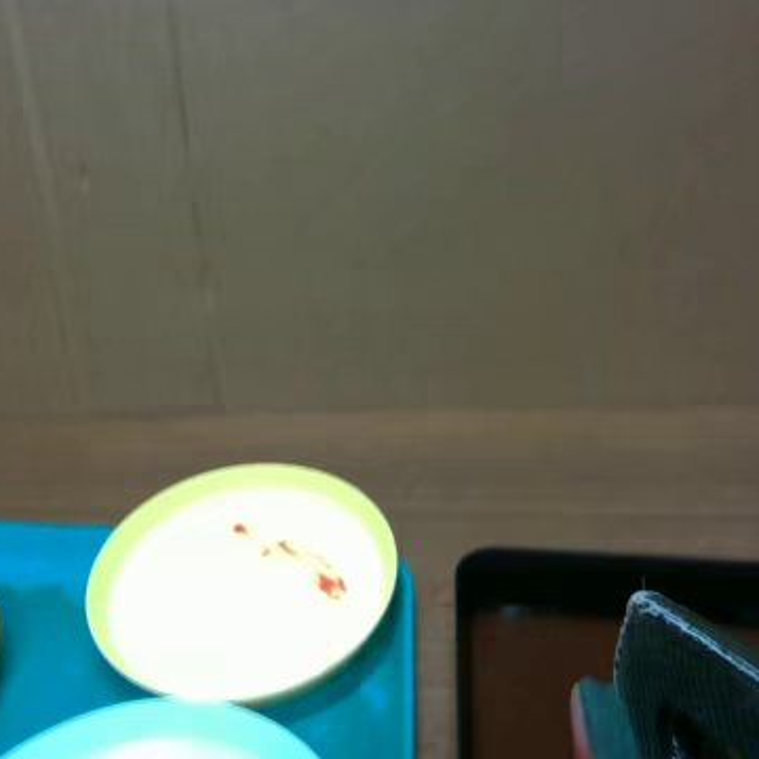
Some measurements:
The plate at (243,570) sideways from the fingers: how far? (in centimeters) Just the number. Positive means right. -> -3.0
Tell me whether the jaws would still fall short of the plate at (243,570) once pushed 20 cm along their axis. -> yep
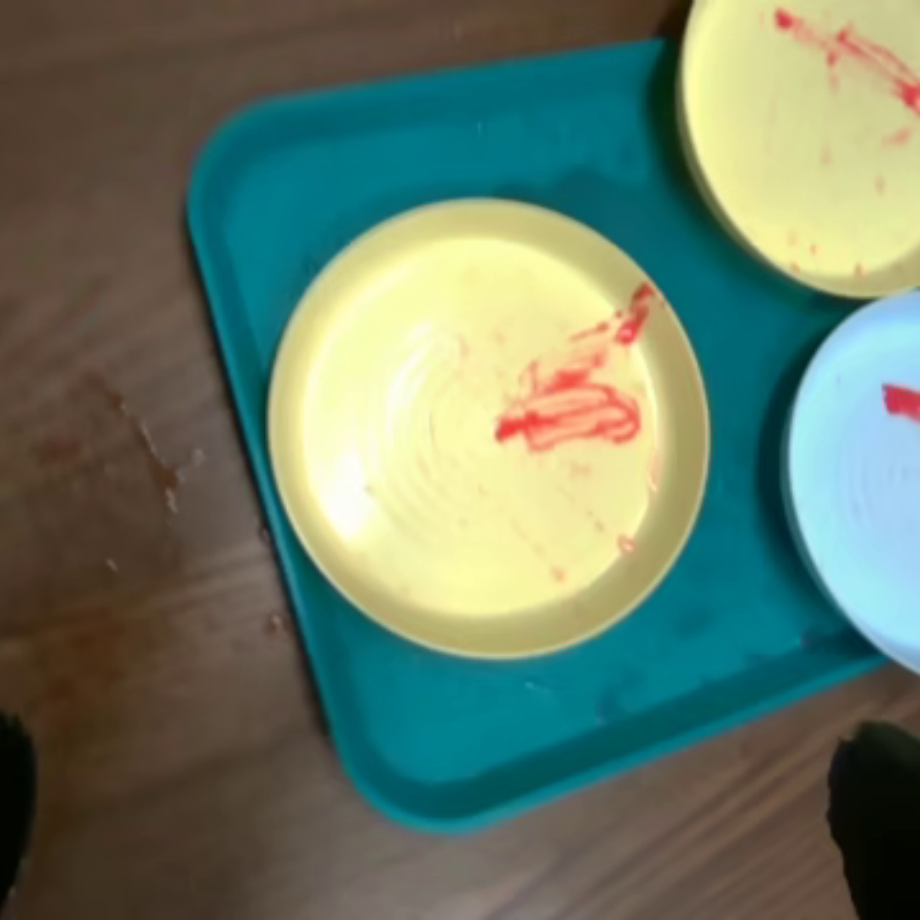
The plate at (491,417) sideways from the fingers: how far? (in centimeters) Just the number. Count right as positive. -> +2.4
Tell me whether the jaws would still fall short of the plate at (491,417) once pushed 14 cm along their axis. -> yep
